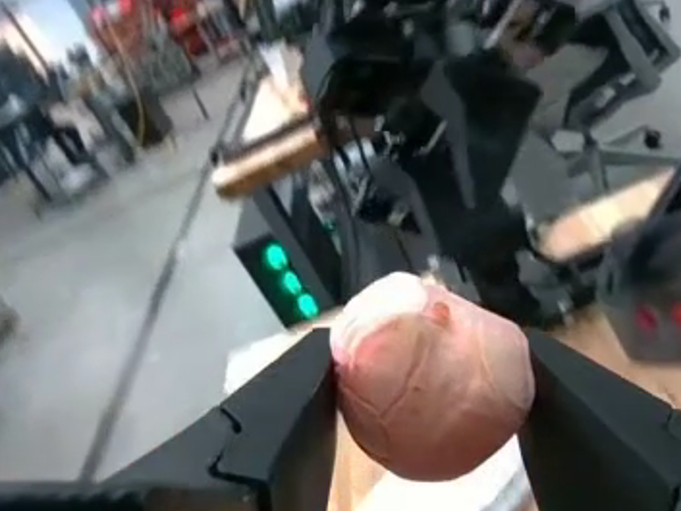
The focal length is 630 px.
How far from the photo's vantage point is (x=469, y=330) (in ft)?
0.299

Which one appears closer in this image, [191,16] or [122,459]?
[122,459]

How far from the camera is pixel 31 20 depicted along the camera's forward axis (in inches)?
222.20

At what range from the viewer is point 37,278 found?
5061mm

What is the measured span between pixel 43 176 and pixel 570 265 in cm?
614.9

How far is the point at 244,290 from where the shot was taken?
3.230 meters

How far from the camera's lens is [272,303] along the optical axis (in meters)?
2.439

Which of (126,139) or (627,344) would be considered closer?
(627,344)

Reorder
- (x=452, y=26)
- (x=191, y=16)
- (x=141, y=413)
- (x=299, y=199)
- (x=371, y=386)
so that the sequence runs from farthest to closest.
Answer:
(x=191, y=16)
(x=141, y=413)
(x=299, y=199)
(x=452, y=26)
(x=371, y=386)

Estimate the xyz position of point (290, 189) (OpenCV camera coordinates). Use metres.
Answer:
(-0.163, -0.218, 2.100)

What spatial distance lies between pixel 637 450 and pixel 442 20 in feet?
1.093

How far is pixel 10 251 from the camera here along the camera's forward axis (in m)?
5.794

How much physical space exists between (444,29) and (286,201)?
1.697m

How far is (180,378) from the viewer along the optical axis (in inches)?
110.67

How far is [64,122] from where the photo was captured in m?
5.960

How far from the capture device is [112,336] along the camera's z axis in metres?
3.529

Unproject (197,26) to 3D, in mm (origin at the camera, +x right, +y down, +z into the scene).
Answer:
(-1334, -2162, 5950)

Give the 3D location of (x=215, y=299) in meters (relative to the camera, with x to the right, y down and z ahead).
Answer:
(-0.642, 0.229, 3.282)

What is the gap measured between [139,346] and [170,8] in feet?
12.473

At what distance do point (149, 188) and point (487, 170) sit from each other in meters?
5.573

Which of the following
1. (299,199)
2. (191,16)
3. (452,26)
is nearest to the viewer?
(452,26)

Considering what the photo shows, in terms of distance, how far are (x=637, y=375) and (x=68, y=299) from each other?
4.304 meters

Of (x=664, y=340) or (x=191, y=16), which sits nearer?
(x=664, y=340)
